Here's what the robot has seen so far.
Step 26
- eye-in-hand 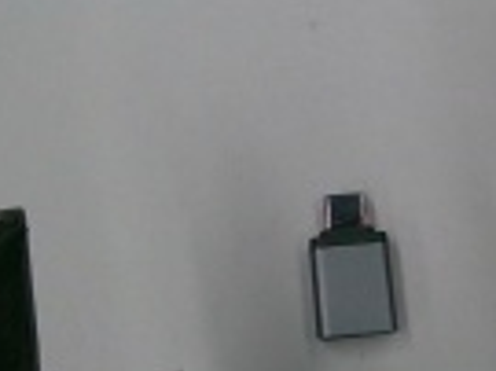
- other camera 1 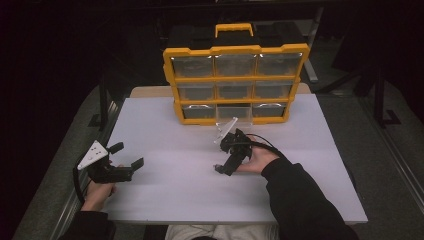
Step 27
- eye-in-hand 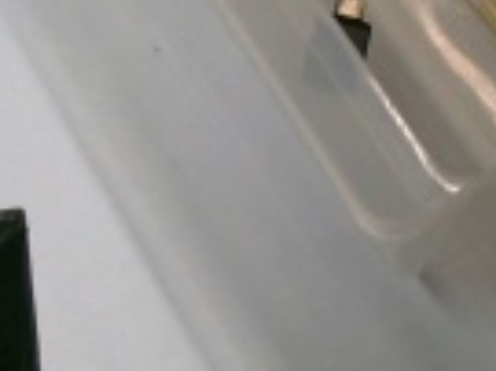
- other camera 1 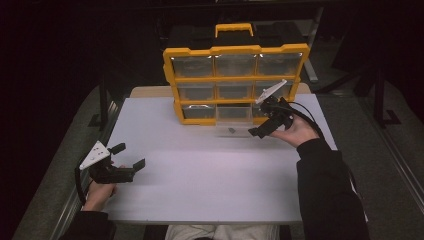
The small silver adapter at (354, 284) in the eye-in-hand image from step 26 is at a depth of 144 mm.
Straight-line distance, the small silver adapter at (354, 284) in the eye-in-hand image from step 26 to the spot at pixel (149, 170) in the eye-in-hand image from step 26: 46 mm.
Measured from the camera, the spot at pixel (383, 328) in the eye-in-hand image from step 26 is 141 mm away.
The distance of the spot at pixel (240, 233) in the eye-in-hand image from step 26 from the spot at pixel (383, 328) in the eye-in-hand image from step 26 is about 33 mm.
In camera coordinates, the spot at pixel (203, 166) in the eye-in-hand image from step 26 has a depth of 158 mm.
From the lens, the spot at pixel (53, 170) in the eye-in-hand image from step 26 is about 161 mm away.
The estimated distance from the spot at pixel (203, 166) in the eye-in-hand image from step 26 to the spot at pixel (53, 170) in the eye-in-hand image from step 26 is 29 mm.
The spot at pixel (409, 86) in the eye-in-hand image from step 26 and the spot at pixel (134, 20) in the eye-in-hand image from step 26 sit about 58 mm from each other.
